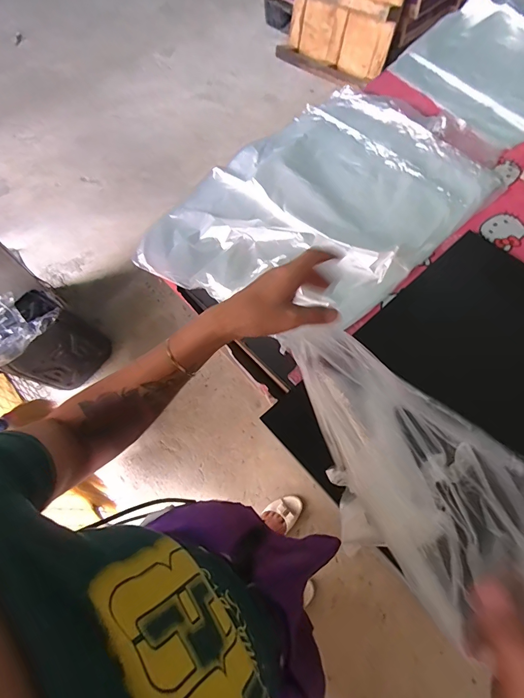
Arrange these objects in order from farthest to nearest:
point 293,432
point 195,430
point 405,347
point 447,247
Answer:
point 195,430, point 447,247, point 405,347, point 293,432

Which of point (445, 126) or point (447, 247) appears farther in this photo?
point (445, 126)

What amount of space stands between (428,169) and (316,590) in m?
1.276

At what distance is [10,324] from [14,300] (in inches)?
3.40

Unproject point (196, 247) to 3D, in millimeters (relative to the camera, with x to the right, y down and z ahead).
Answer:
(-125, -195, 722)

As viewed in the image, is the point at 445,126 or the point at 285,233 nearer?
the point at 285,233

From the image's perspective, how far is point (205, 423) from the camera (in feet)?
4.998

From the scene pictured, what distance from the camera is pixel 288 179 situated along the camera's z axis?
2.535 ft

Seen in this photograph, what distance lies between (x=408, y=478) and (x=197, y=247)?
1.798ft

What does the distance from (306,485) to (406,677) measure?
60.8cm

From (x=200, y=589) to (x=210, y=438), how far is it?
124.9 centimetres

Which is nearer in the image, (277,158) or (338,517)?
(277,158)

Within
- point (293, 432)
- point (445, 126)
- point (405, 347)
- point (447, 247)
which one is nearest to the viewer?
point (293, 432)

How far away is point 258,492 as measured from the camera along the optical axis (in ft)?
4.557

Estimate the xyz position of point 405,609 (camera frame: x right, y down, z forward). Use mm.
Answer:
(453, 823, 1192)

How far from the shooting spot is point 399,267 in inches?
26.38

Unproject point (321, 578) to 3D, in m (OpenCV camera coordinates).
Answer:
(0.199, 0.764, 1.257)

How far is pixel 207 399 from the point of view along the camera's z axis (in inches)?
61.18

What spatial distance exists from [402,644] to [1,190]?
2.974m

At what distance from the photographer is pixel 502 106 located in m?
0.852

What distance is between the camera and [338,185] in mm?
759

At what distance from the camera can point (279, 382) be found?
59.6 cm

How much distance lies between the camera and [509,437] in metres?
0.556
